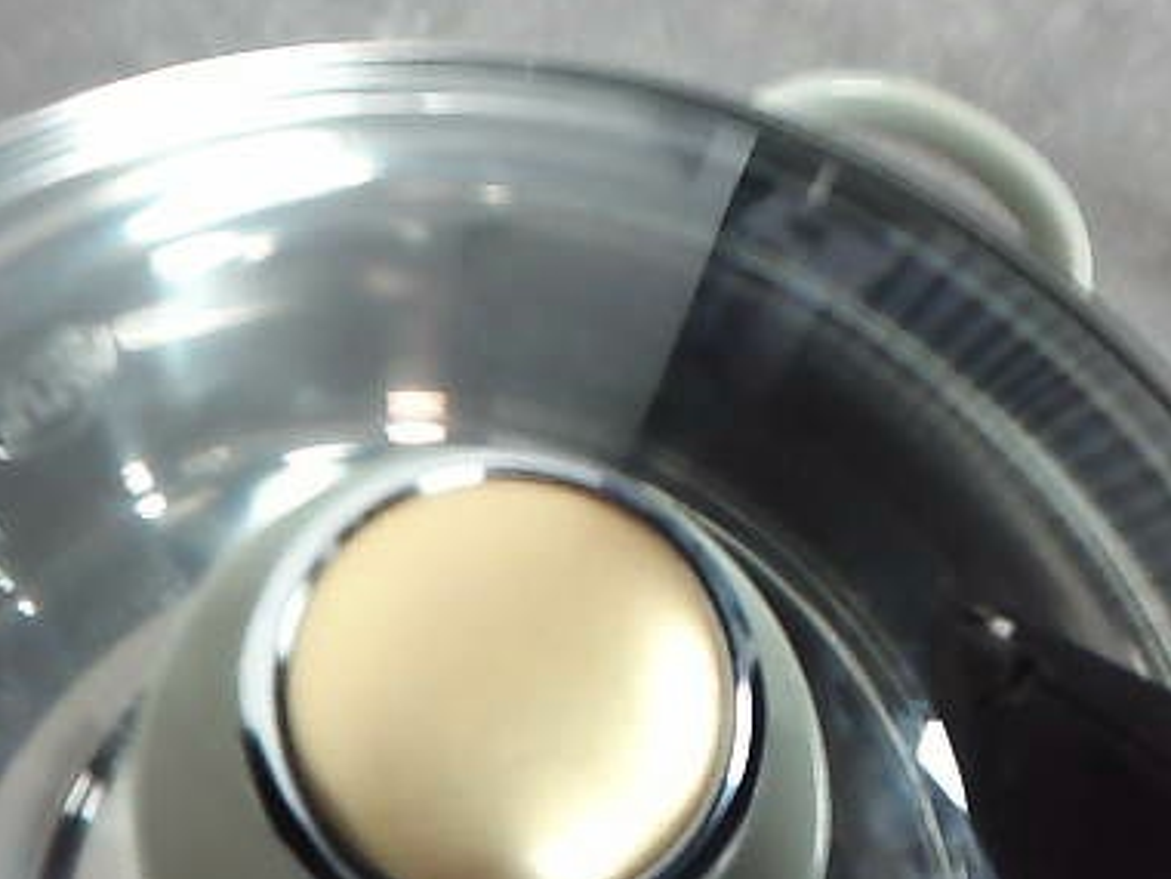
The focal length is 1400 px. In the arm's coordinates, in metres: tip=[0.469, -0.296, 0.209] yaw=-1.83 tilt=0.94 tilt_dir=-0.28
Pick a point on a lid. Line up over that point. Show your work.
Lid: at (380, 636)
Where the gripper would land: (459, 640)
Gap right in the picture ≈ -0.007 m
Gap up in the picture ≈ -0.001 m
Picture right, in the arm's axes = (cos(yaw), sin(yaw)) = (cos(-1.83), sin(-1.83)) = (-0.256, -0.967)
Picture up, in the arm's axes = (-sin(yaw), cos(yaw)) = (0.967, -0.256)
Move = gap right · picture right + gap up · picture up = -0.007 · (-0.256, -0.967) + (-0.001) · (0.967, -0.256) = (0.001, 0.007) m
New position = tip + move = (0.469, -0.296) + (0.001, 0.007) = (0.470, -0.289) m
Distance to move = √(0.001² + 0.007²) = 0.007 m
Already lined up (within 0.02 m)? 0.007 < 0.02, so yes
